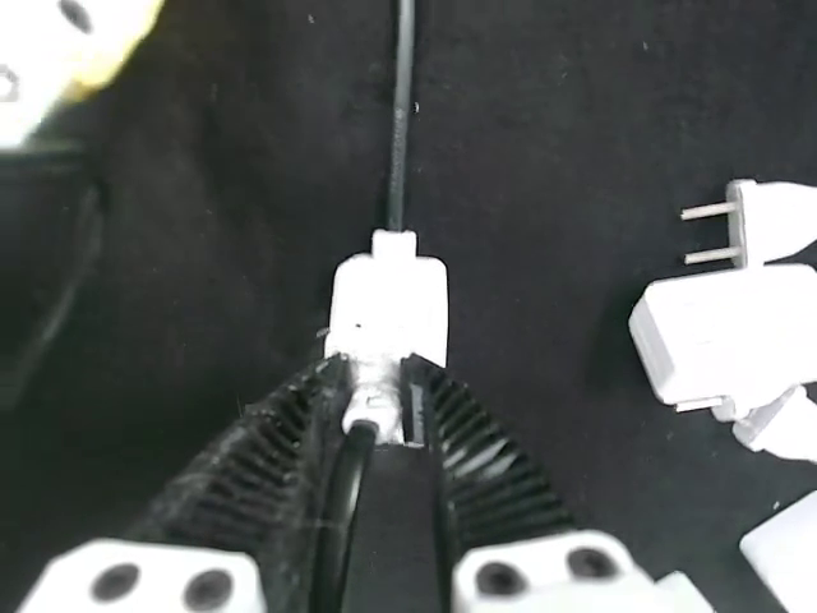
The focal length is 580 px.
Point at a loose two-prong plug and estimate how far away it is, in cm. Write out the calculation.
Location: (764, 217)
Edges: (748, 180), (748, 267)
Apparent size = 267 − 180 = 87 px
Real size ≈ 2.1 cm
Depth = focal length × real size / apparent size = 580 × 2.1 / 87 = 14.0 cm
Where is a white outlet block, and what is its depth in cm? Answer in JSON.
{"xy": [709, 335], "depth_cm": 13.8}
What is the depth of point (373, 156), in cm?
13.9
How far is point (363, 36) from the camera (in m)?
0.13
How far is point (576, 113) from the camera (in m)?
0.14
